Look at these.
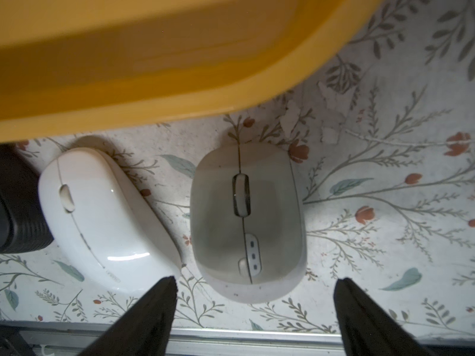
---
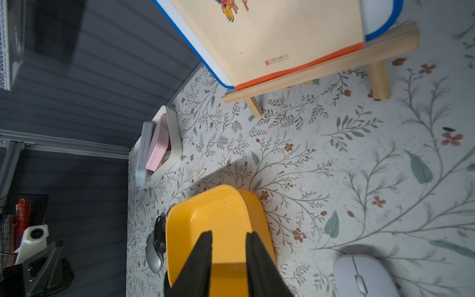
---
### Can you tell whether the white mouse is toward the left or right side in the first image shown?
left

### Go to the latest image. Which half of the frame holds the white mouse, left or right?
right

